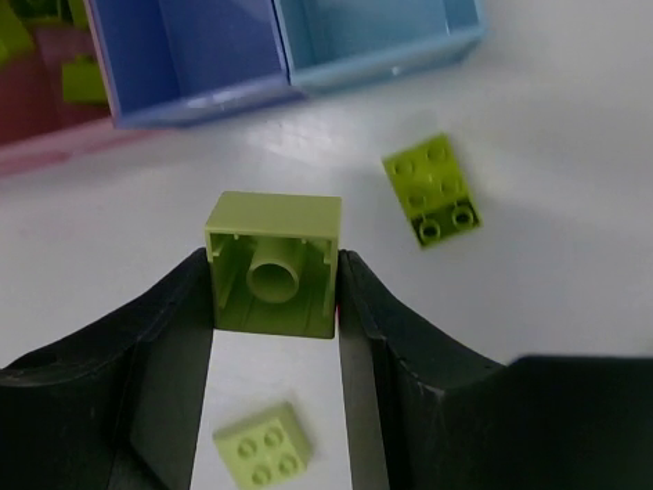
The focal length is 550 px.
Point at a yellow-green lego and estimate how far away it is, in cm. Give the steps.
Location: (264, 451)
Endpoints: (227, 467), (304, 432)
Apparent size = sqrt((304 - 227)**2 + (467 - 432)**2) = 85 px
True size ~ 4.4 cm
Depth = focal length * true size / apparent size = 550 * 4.4 / 85 = 28.5 cm
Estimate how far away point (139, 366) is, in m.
0.075
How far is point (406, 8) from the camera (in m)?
0.263
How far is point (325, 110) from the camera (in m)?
0.278
